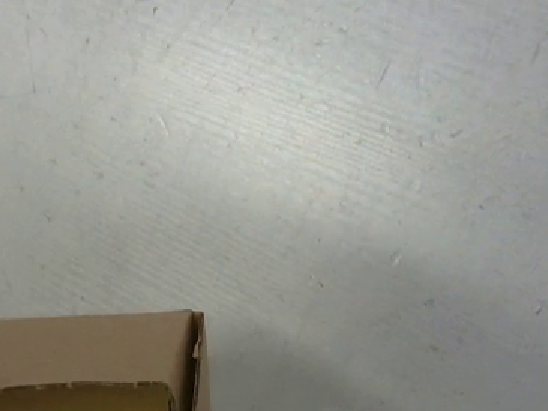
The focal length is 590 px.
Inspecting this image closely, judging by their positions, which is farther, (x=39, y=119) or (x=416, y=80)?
(x=39, y=119)

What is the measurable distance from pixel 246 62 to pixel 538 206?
123 mm

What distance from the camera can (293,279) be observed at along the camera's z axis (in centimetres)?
24.2

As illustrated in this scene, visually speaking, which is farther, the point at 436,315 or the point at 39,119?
the point at 39,119

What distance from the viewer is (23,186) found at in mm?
258

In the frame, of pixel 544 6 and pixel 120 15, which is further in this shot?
pixel 120 15

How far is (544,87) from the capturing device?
231 mm

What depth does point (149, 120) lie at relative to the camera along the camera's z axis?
9.87 inches

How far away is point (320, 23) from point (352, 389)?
0.145m

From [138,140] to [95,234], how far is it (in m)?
0.046

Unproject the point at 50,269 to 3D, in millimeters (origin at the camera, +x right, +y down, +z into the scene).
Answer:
(-101, 28, 256)

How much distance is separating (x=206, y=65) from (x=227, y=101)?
0.057 ft

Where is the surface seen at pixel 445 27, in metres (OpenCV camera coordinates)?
(0.063, -0.066, 0.236)

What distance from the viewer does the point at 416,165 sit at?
0.236 metres

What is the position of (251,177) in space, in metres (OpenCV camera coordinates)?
(-0.010, -0.011, 0.245)

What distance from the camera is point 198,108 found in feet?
0.813

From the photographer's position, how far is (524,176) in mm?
231

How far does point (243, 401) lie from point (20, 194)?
136 millimetres

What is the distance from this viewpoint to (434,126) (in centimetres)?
23.6

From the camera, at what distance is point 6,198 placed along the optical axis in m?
0.259
